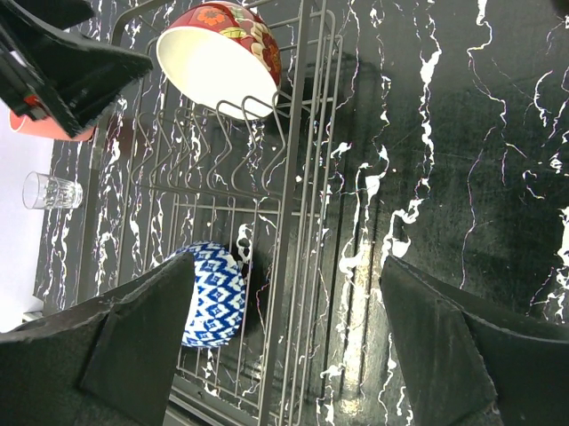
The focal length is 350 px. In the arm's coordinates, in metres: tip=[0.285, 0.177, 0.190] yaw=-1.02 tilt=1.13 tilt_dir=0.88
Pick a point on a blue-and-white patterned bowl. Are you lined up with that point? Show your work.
Blue-and-white patterned bowl: pixel (218, 299)
Going straight down, the gripper lands at: (405, 265)
Error right in the picture ≈ -0.167 m
Error up in the picture ≈ -0.030 m
Picture right, in the arm's axes = (cos(yaw), sin(yaw)) = (cos(-1.02), sin(-1.02)) = (0.523, -0.852)
Picture up, in the arm's axes = (-sin(yaw), cos(yaw)) = (0.852, 0.523)
Move = error right × picture right + error up × picture up = -0.167 × (0.523, -0.852) + (-0.030) × (0.852, 0.523) = (-0.113, 0.127) m
Target = tip + move = (0.285, 0.177) + (-0.113, 0.127) = (0.172, 0.304) m
Distance to move = √((-0.113)² + 0.127²) = 0.170 m
Lined up (within 0.02 m)? 0.170 ≥ 0.02, so no
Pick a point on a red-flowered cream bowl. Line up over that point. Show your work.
Red-flowered cream bowl: pixel (218, 53)
Going straight down, the gripper lands at: (405, 265)
Error right in the picture ≈ -0.108 m
Error up in the picture ≈ 0.176 m
Picture right, in the arm's axes = (cos(yaw), sin(yaw)) = (cos(-1.02), sin(-1.02)) = (0.523, -0.852)
Picture up, in the arm's axes = (-sin(yaw), cos(yaw)) = (0.852, 0.523)
Move = error right × picture right + error up × picture up = -0.108 × (0.523, -0.852) + 0.176 × (0.852, 0.523) = (0.093, 0.184) m
Target = tip + move = (0.285, 0.177) + (0.093, 0.184) = (0.378, 0.361) m
Distance to move = √(0.093² + 0.184²) = 0.206 m
Lined up before moving (within 0.02 m)? 0.206 ≥ 0.02, so no
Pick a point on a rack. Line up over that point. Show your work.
Rack: pixel (242, 185)
Going straight down, the gripper lands at: (405, 265)
Error right in the picture ≈ -0.178 m
Error up in the picture ≈ 0.095 m
Picture right, in the arm's axes = (cos(yaw), sin(yaw)) = (cos(-1.02), sin(-1.02)) = (0.523, -0.852)
Picture up, in the arm's axes = (-sin(yaw), cos(yaw)) = (0.852, 0.523)
Move = error right × picture right + error up × picture up = -0.178 × (0.523, -0.852) + 0.095 × (0.852, 0.523) = (-0.012, 0.201) m
Target = tip + move = (0.285, 0.177) + (-0.012, 0.201) = (0.273, 0.378) m
Distance to move = √((-0.012)² + 0.201²) = 0.201 m
Lined up before moving (within 0.02 m)? 0.201 ≥ 0.02, so no
